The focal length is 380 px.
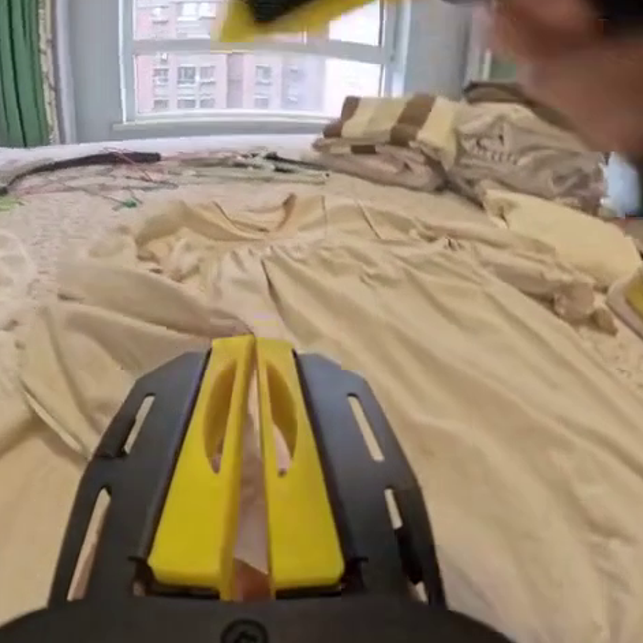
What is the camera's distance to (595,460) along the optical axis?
228 millimetres

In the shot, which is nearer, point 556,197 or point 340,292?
point 340,292

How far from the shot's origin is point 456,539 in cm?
19.5

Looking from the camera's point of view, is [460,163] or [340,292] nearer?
[340,292]

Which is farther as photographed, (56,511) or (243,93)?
(243,93)

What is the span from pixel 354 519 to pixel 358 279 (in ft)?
1.215

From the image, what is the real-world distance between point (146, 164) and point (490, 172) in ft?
2.951

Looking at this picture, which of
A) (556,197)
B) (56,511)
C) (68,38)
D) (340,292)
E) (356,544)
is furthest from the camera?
(68,38)

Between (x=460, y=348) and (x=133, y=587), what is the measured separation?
325 millimetres

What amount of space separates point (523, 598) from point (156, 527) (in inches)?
8.24

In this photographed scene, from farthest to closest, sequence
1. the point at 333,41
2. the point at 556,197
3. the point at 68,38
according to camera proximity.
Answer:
the point at 333,41 → the point at 68,38 → the point at 556,197

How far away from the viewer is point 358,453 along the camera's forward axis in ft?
0.271

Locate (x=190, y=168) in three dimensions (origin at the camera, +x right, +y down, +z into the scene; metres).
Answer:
(-0.337, -0.412, 0.941)

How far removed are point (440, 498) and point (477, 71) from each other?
299.9cm

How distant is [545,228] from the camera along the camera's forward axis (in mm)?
596

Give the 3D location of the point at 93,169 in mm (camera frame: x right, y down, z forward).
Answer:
(-615, -432, 897)

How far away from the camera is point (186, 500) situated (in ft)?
0.222

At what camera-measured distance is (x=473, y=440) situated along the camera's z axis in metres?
0.250

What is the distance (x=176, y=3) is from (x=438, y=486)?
275.5 centimetres

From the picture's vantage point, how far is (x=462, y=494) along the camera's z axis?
8.75 inches

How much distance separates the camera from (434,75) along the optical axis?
7.981 feet

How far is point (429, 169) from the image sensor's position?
93.1 cm

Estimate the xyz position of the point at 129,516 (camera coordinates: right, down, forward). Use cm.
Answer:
(-3.6, 3.7, 6.1)
